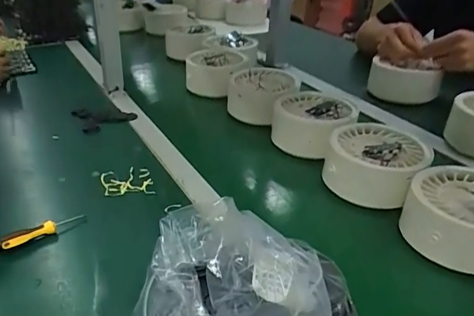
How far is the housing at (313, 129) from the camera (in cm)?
73.7
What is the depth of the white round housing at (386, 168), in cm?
63.3
